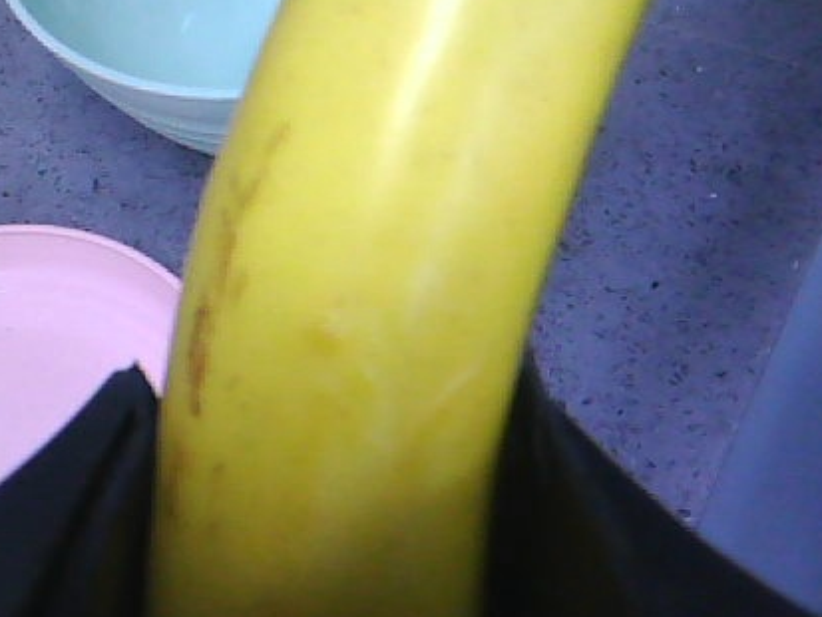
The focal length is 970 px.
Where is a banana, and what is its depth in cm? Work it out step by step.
Position in the image: (391, 192)
Edges: (199, 216), (536, 302)
Span in the image = √((536 − 199)² + (302 − 216)²) = 348 px
Physical span ≈ 3.5 cm
Distance from the camera = focal length × physical span / span in the image = 970 × 3.5 / 348 = 9.8 cm
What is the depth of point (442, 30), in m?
0.089
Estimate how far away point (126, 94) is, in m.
0.279
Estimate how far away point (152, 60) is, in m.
0.369
